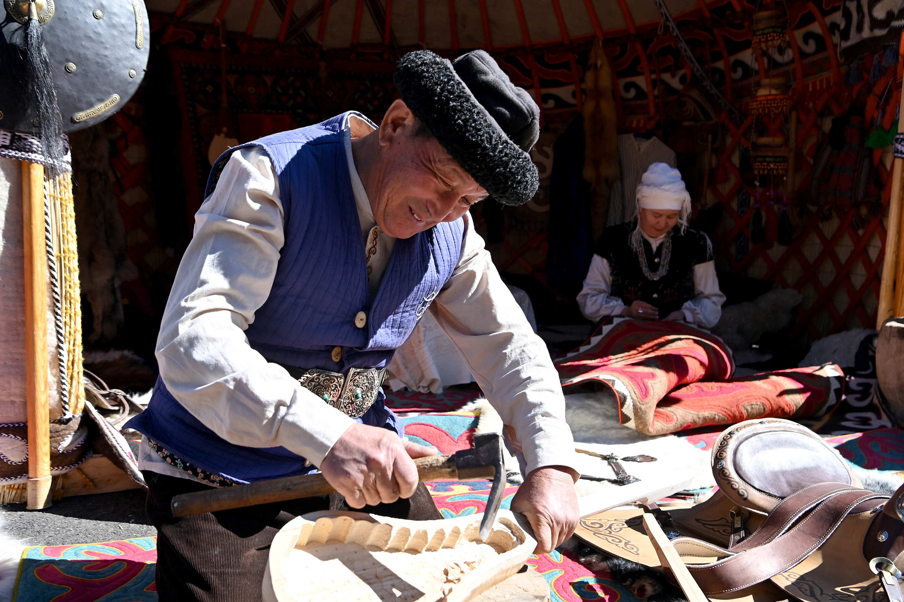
camera to the yellow braided rope at (69,286) distance pls Answer: about 7.6 ft
Which object lies further away from the lens, the colorful appliqued textile at (692,379) or the spot at (231,421)? Answer: the colorful appliqued textile at (692,379)
quick check: the wooden frame piece at (35,334) or the spot at (238,252) closer to cam? Answer: the spot at (238,252)
Range to the black and white braided cord at (57,303)? Answer: about 7.5 ft
